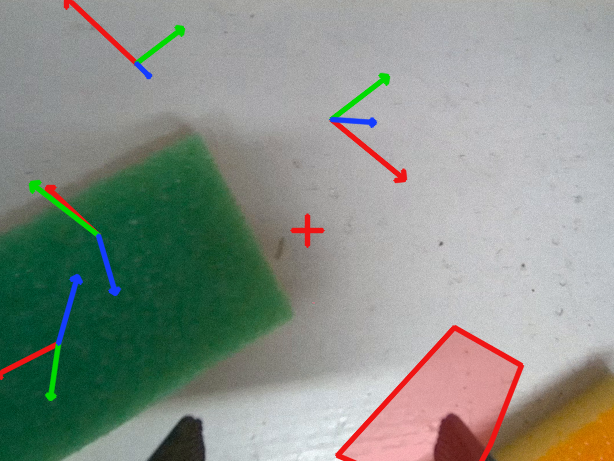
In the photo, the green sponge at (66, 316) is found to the left of the gripper.
